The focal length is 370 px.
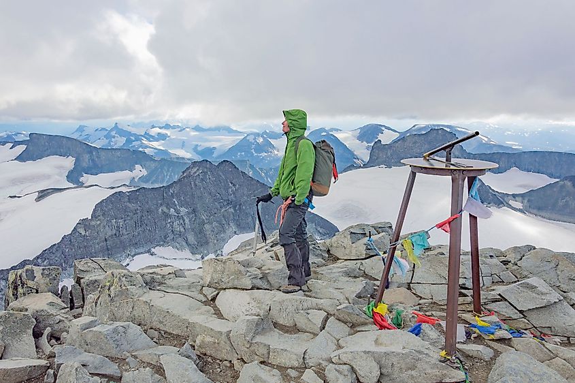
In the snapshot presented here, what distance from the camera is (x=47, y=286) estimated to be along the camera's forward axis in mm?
11680

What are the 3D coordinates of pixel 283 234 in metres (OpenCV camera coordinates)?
(-0.08, 0.84, 7.43)

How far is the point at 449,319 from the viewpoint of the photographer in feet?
18.4

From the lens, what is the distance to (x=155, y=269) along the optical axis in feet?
41.0

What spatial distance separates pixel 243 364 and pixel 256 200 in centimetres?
359

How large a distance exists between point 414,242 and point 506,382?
2444 mm

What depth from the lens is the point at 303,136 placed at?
7.38 meters

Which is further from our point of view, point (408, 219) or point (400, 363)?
point (408, 219)

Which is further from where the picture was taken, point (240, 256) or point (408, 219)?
point (408, 219)

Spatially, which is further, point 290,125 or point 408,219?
point 408,219

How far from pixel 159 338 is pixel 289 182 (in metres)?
3.90

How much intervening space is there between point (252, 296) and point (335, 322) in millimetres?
1942

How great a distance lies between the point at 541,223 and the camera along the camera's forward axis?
7512 cm

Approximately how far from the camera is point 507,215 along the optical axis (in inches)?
2943

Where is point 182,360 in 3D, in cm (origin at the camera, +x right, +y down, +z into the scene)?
(-161, 260, 576)

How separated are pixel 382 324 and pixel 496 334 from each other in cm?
194

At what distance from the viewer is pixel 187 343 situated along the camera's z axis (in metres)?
6.83

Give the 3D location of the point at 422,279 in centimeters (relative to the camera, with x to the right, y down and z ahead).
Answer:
(347, 224, 959)

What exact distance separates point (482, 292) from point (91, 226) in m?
83.2

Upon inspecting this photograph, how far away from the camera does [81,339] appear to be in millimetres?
6395

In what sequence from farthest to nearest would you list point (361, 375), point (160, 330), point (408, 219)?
point (408, 219) → point (160, 330) → point (361, 375)

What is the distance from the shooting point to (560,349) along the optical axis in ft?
20.0

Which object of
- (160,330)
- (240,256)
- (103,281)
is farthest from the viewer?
(240,256)
